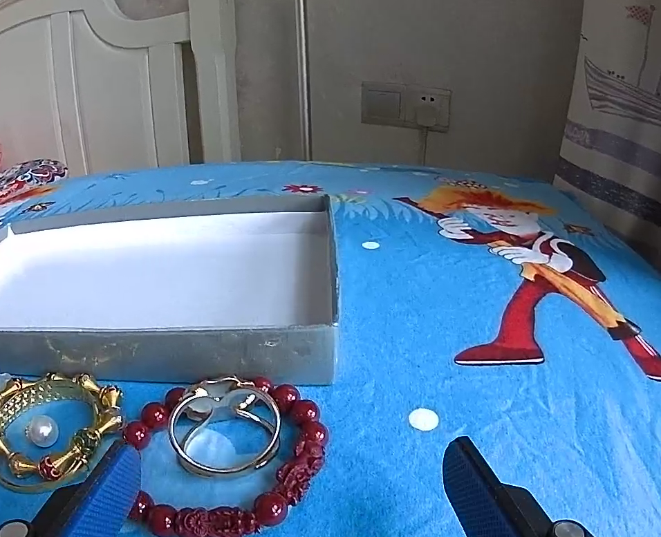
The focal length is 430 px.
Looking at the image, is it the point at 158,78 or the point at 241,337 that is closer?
the point at 241,337

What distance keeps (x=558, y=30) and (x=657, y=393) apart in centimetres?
76.4

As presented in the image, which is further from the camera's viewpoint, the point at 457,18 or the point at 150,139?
the point at 150,139

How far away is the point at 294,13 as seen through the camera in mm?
762

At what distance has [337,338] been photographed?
0.17 metres

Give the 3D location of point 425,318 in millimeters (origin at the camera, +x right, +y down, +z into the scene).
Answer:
(53, 27, 231)

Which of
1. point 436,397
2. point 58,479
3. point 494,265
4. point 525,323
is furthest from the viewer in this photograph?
point 494,265

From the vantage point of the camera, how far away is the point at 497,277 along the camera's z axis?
0.28 metres

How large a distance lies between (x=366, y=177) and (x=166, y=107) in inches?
23.64

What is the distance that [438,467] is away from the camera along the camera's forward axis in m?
0.14

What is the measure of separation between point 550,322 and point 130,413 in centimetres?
23.2

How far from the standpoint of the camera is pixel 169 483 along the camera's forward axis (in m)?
0.13

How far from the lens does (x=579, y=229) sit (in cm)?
38.8

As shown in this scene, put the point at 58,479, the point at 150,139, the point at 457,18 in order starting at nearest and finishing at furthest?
the point at 58,479 < the point at 457,18 < the point at 150,139

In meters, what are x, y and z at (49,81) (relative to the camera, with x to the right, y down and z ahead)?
(-0.723, -0.537, 0.884)

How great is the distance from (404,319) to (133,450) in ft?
0.54

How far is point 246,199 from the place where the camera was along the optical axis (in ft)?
1.03

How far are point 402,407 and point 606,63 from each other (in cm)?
55.8

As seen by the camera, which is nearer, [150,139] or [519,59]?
[519,59]

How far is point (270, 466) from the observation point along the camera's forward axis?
0.464ft

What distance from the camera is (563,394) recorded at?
0.577 feet

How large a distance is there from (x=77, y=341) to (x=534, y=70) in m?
0.85

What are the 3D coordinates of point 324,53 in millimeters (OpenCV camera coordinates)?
(-3, -437, 787)
